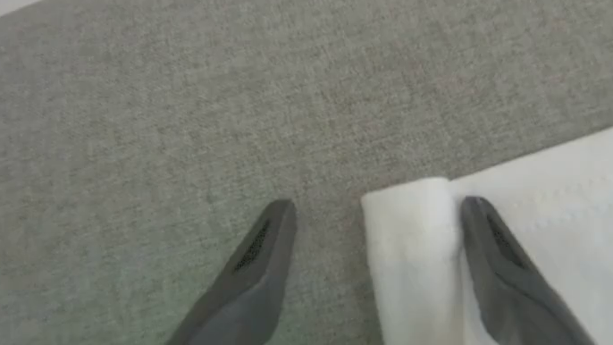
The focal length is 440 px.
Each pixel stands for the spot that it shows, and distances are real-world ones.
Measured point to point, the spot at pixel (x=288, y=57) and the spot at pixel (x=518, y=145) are 6.6 centimeters apart.
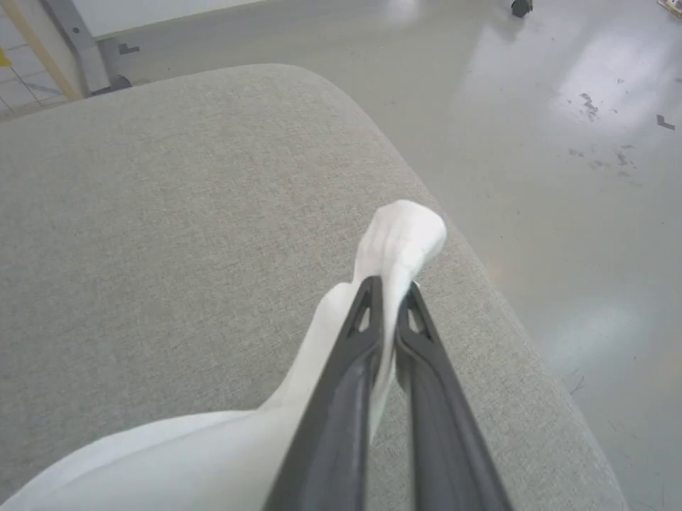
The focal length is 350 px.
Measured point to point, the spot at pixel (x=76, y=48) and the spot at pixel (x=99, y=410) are 84.4 centimeters apart.
